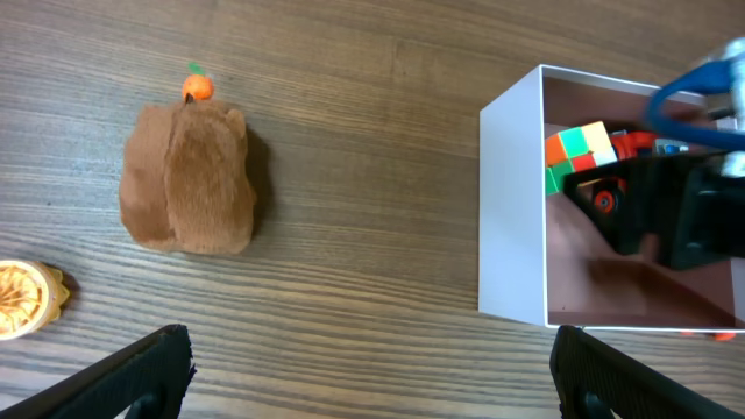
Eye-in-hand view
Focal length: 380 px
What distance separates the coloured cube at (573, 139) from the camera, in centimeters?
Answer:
It's roughly 30.3 cm from the lens.
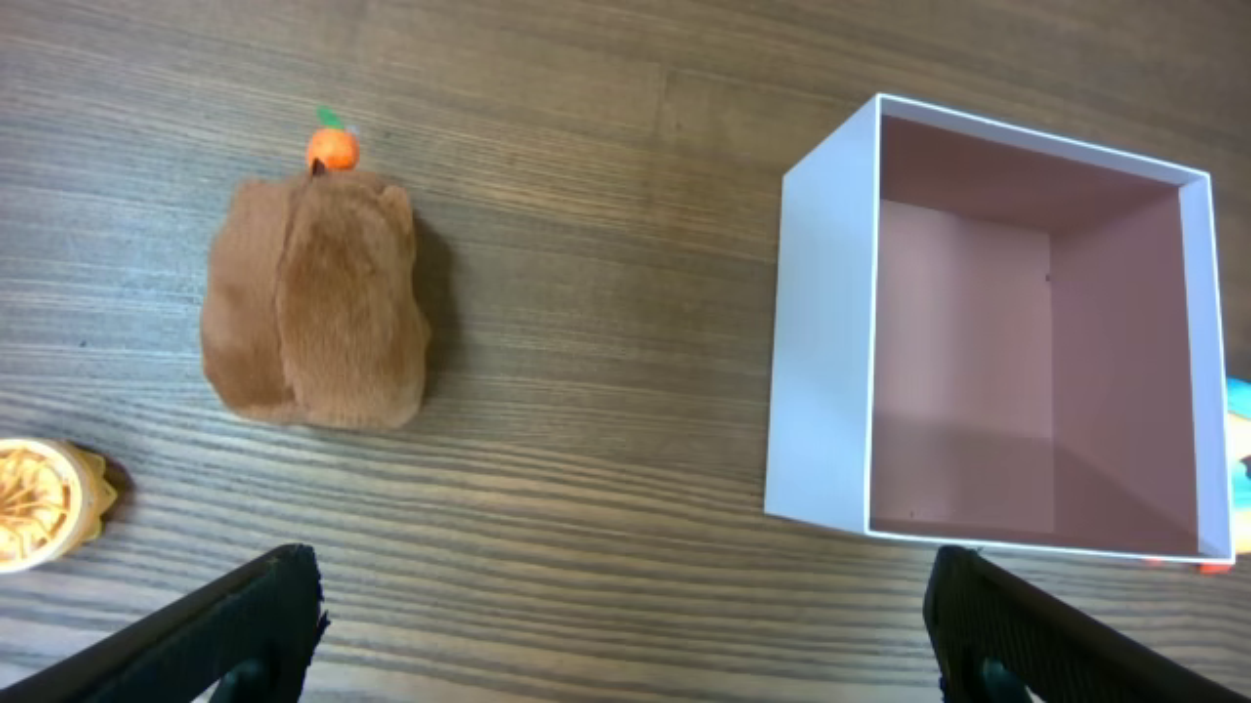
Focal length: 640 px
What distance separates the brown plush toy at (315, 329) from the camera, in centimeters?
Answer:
It's roughly 21.9 cm from the lens.
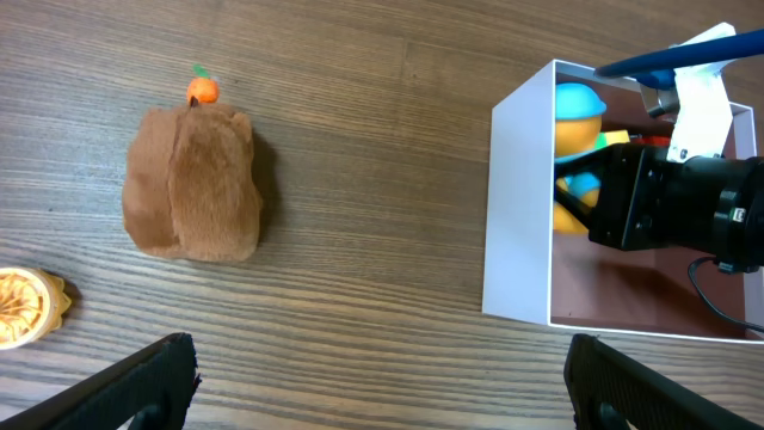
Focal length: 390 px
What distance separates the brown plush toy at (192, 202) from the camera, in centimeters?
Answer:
It's roughly 21.9 cm from the lens.
